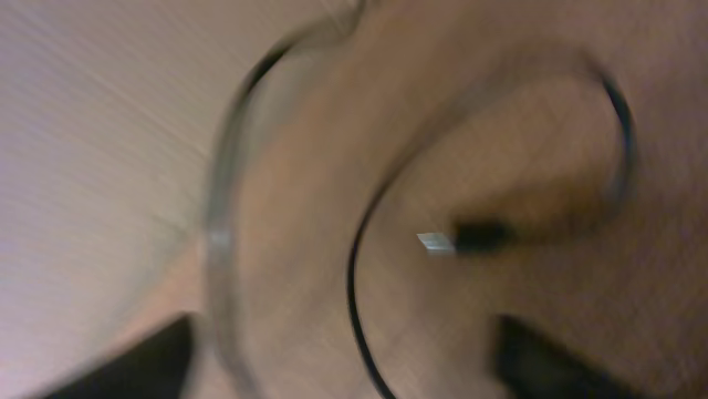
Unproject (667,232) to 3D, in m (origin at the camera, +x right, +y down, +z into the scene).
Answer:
(0.104, 0.011, 0.116)

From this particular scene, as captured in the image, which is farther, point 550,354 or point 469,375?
point 469,375

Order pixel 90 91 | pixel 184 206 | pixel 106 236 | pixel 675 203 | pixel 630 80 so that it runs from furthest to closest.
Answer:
pixel 184 206 → pixel 106 236 → pixel 90 91 → pixel 630 80 → pixel 675 203

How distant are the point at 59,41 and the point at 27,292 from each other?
0.15 m

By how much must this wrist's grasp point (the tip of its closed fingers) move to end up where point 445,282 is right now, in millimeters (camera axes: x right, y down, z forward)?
(39, -1, 53)

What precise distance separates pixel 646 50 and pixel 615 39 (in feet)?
0.05

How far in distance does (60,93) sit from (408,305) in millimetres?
209

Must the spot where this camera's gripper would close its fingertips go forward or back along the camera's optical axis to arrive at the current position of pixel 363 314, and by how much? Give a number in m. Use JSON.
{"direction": "forward", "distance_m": 0.066}

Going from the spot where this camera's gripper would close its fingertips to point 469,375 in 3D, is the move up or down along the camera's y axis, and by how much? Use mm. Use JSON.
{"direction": "down", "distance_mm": 28}

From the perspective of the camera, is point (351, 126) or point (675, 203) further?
point (351, 126)

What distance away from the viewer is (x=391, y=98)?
21.9cm

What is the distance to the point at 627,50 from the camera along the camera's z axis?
15.2 centimetres

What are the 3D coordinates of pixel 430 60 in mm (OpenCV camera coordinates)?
(49, -83, 215)

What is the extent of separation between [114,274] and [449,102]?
0.24 metres

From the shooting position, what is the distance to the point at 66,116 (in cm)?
19.4

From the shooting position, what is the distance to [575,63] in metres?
0.16

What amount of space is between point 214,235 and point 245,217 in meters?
0.03

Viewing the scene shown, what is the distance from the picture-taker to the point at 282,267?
200 mm

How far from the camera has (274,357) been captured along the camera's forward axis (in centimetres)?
17.4

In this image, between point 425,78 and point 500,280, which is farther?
point 425,78

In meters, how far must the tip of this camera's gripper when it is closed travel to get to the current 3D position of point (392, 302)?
0.07

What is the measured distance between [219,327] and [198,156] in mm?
115

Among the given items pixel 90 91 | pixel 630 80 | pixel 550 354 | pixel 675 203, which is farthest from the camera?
pixel 90 91

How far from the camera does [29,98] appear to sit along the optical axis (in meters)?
0.18

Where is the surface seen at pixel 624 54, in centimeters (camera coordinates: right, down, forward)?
(11.8, -6.2, 15.2)

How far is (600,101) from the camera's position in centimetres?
14.8

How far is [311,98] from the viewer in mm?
265
